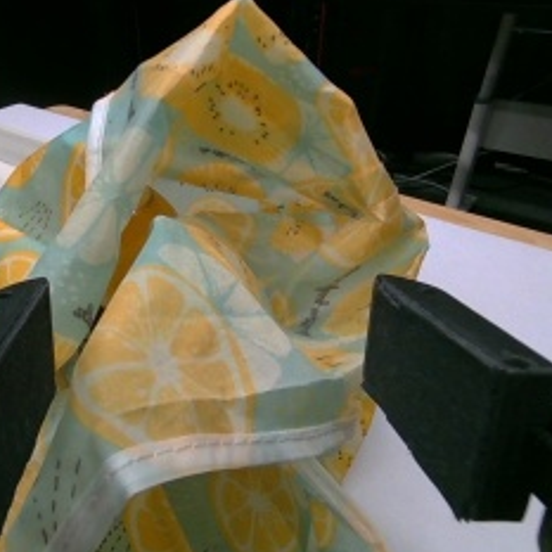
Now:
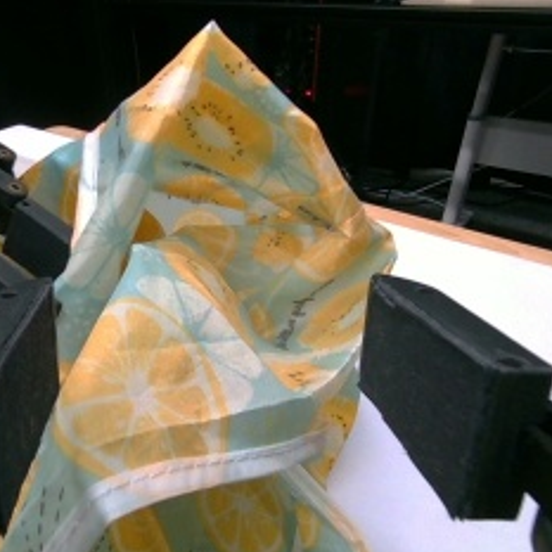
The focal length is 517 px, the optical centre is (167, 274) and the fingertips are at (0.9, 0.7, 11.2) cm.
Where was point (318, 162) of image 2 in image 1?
[352, 141]
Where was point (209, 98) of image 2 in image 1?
[236, 76]
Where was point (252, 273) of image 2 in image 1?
[270, 261]
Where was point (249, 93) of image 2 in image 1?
[281, 69]
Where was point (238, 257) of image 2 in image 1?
[255, 245]
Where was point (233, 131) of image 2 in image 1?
[259, 112]
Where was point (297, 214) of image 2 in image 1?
[321, 201]
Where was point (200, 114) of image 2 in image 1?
[224, 93]
